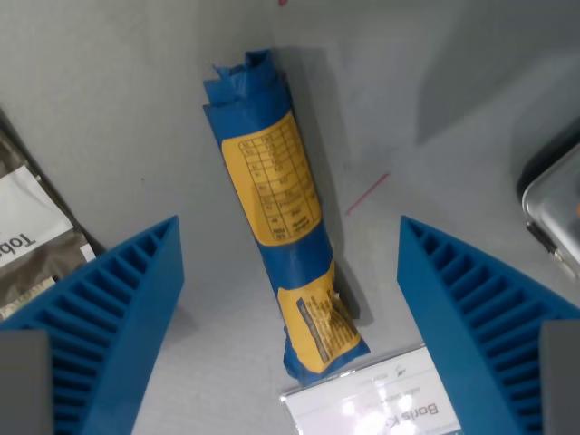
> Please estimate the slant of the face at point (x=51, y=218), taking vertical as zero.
85 degrees
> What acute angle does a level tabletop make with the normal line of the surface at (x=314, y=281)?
71 degrees
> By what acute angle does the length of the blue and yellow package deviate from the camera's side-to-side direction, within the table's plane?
72 degrees
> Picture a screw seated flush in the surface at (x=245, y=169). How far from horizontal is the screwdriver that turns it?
56 degrees
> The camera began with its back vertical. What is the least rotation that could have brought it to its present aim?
68 degrees
